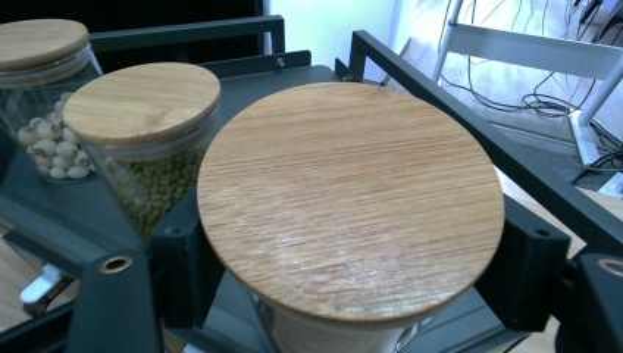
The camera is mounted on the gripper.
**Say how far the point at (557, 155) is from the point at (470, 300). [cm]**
177.7 cm

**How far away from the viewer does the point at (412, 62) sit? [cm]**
215.6 cm

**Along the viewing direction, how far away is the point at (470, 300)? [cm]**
13.8 cm

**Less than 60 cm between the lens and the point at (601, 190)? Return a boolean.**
False

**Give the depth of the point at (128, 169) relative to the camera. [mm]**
130 mm

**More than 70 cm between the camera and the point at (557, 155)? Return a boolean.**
True

